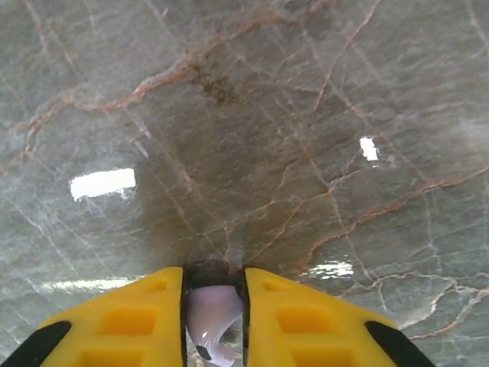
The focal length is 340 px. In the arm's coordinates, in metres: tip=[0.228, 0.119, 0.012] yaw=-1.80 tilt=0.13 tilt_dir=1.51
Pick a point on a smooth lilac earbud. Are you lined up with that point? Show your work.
Smooth lilac earbud: at (216, 306)
Where the gripper would land: (217, 283)
Offset right in the image ≈ 0.000 m
Offset up in the image ≈ -0.002 m
Image right, in the arm's axes = (cos(yaw), sin(yaw)) = (cos(-1.80), sin(-1.80)) = (-0.227, -0.974)
Image up, in the arm's axes = (-sin(yaw), cos(yaw)) = (0.974, -0.227)
Move = offset right * image right + offset up * image up = 0.000 * (-0.227, -0.974) + (-0.002) * (0.974, -0.227) = (-0.002, 0.000) m
New position = tip + move = (0.228, 0.119) + (-0.002, 0.000) = (0.226, 0.119) m
Distance to move = sqrt((-0.002)^2 + 0.000^2) = 0.002 m
Lined up (within 0.02 m)? 0.002 < 0.02, so yes
